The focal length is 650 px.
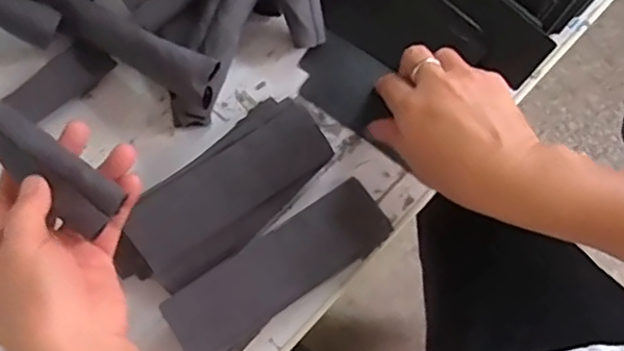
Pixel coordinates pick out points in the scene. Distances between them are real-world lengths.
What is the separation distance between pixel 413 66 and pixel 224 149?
0.144m

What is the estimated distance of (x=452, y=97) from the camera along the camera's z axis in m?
0.408

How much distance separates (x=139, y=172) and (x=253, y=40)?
13.5cm

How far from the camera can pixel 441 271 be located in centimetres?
62.1

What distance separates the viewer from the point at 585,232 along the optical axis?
1.279 ft

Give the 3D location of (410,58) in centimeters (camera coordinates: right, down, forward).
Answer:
(6.9, -8.1, 45.0)

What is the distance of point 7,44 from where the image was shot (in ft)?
1.693

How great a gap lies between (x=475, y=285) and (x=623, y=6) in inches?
40.41

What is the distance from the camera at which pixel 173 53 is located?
0.450m

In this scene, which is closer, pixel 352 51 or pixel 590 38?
pixel 352 51

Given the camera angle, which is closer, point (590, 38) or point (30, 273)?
point (30, 273)

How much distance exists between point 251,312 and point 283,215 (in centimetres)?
7.3

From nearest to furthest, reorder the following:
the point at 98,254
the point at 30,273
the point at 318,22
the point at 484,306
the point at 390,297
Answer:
the point at 30,273
the point at 98,254
the point at 318,22
the point at 484,306
the point at 390,297

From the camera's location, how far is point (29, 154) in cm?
39.7

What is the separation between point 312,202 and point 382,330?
0.792 meters

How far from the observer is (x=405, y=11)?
50.1 centimetres

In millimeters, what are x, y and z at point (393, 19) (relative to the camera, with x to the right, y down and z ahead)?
(63, -121, 503)

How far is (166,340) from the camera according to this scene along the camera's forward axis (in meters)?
0.454

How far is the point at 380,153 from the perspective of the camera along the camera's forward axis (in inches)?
19.36

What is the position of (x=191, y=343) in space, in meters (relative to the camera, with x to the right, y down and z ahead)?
(-0.080, 0.111, 0.438)

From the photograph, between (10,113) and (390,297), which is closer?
(10,113)

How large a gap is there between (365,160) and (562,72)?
3.308ft

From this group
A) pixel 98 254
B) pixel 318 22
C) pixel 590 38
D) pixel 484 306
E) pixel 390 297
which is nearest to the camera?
pixel 98 254
